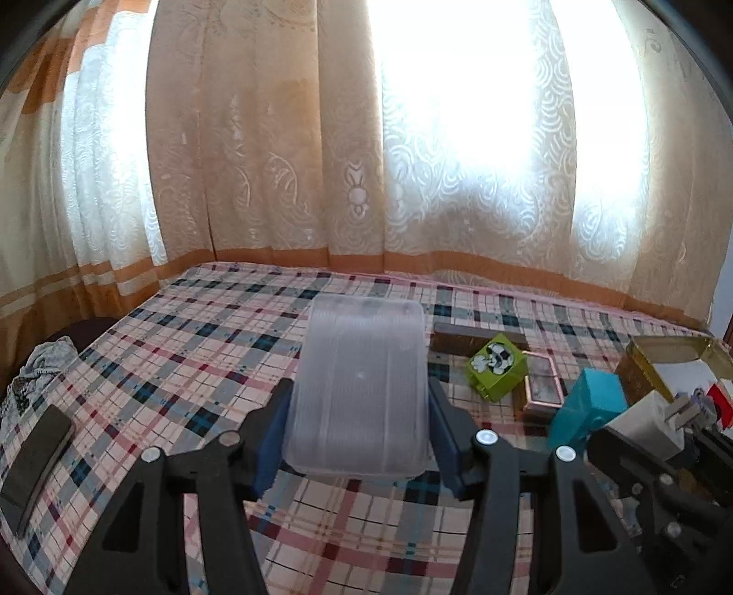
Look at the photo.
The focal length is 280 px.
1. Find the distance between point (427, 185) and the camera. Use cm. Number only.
32.8
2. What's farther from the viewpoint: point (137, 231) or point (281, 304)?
point (137, 231)
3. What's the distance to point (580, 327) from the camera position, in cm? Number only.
28.3
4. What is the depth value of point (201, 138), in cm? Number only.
34.1
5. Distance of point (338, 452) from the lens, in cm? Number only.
8.9
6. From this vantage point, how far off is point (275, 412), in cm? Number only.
8.9
